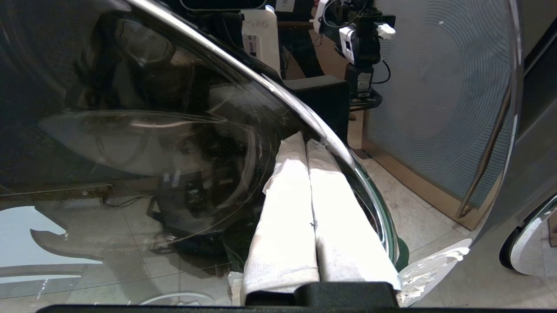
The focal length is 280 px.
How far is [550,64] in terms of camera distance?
0.683 ft

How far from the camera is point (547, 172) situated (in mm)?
276
